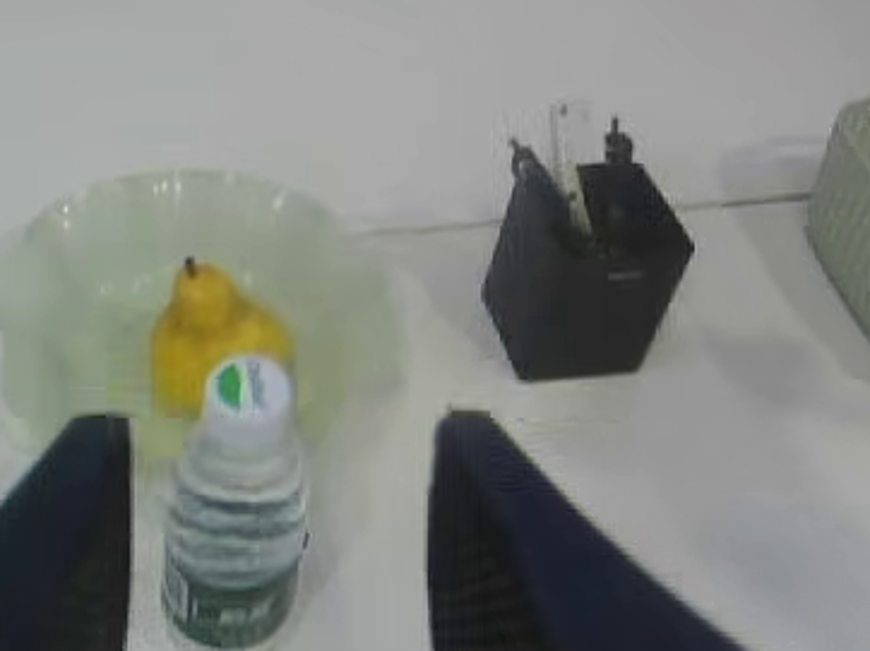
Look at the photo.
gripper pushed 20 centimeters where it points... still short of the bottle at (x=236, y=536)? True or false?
True

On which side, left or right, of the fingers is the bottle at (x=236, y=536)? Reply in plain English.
To center on the bottle at (x=236, y=536), the arm must translate left.

